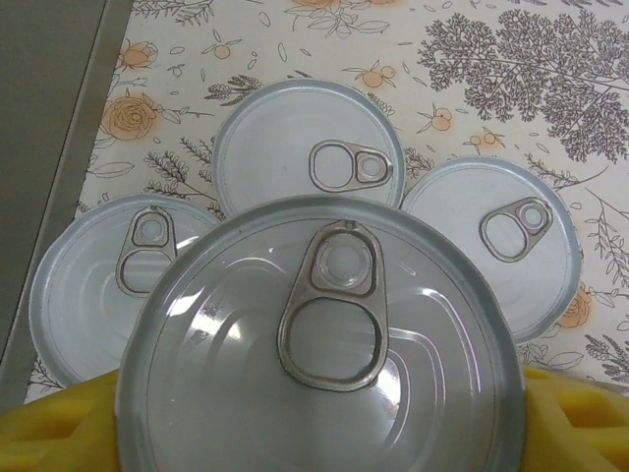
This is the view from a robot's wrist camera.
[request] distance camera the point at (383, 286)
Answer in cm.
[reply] ~7.7 cm.
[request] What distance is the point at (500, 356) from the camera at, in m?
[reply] ~0.073 m.
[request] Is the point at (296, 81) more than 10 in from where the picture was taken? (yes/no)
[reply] No.
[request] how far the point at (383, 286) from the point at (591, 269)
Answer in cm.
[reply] ~19.7 cm.
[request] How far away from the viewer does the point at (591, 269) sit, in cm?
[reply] ~21.4 cm.
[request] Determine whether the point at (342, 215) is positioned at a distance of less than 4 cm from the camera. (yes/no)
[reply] No.
